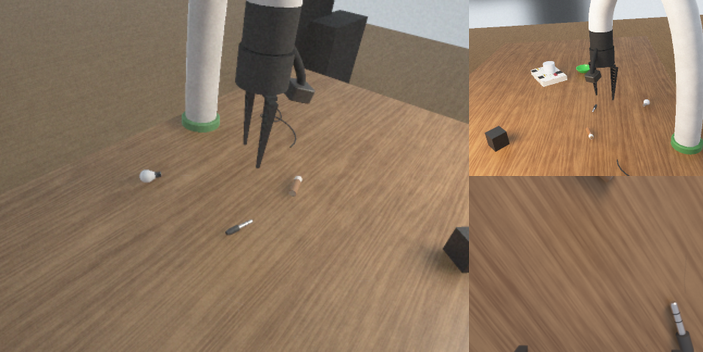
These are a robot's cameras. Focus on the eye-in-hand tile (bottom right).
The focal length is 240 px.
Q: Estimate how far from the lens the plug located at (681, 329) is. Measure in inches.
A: 7.8 in.
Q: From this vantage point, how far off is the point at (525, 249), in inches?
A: 7.4 in.
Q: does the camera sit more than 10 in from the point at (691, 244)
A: No.
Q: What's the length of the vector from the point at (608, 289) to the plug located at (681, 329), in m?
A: 0.067 m.
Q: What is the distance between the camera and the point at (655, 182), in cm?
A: 17.9 cm.
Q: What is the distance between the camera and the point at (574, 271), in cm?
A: 19.4 cm.
